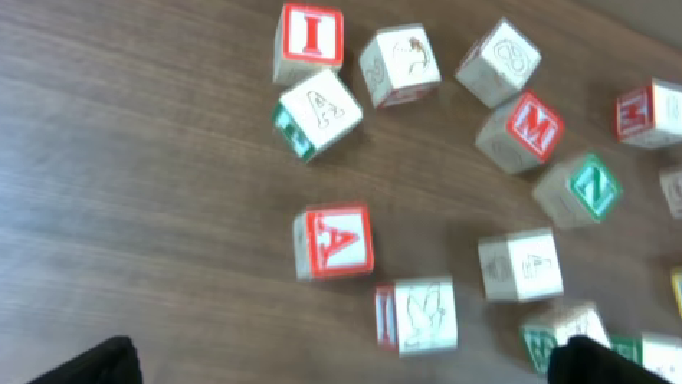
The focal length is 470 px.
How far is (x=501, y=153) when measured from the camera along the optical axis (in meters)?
0.264

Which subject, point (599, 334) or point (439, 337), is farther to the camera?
point (599, 334)

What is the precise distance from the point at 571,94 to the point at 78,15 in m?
0.288

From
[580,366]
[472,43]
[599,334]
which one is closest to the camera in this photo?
[580,366]

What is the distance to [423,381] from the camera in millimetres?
238

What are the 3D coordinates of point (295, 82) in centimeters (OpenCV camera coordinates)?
(-2.3, -5.7, 24.4)

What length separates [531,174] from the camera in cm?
28.1

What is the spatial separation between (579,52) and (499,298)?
7.15 inches

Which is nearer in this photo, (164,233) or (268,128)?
(164,233)

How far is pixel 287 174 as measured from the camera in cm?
23.9

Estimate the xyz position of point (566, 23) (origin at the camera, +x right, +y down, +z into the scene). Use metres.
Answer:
(0.153, -0.114, 0.312)

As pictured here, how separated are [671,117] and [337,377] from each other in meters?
0.253

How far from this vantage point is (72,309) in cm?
20.2

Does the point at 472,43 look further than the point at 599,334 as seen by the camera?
Yes

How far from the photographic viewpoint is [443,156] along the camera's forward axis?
266 mm

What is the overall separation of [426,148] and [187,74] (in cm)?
13.3

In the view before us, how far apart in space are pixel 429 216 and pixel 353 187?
0.151 ft

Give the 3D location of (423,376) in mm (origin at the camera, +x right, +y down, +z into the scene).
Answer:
(43, 95, 238)

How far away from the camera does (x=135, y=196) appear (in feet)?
0.715

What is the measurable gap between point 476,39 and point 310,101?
13.2 centimetres

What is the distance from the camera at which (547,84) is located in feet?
0.977

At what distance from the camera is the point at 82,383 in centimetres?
7.7

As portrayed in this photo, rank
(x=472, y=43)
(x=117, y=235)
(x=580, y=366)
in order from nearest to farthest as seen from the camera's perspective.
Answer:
(x=580, y=366), (x=117, y=235), (x=472, y=43)
